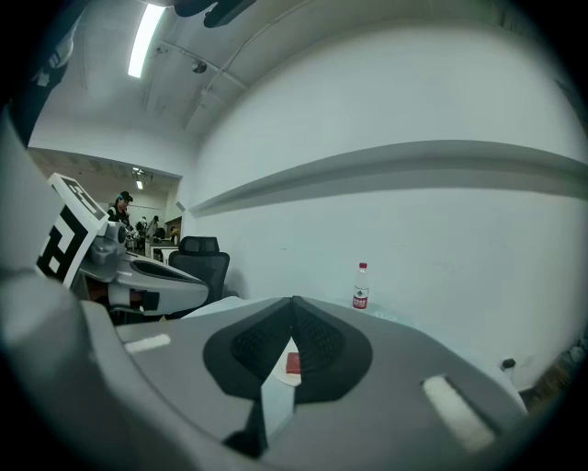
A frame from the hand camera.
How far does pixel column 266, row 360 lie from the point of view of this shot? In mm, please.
Pixel column 266, row 360 sits about 74 mm away.

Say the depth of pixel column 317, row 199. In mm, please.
Roughly 878 mm.

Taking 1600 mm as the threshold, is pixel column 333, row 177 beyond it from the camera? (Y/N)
N

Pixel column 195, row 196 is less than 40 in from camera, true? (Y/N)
N

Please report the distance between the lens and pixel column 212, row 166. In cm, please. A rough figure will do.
Roughly 169 cm from the viewpoint.

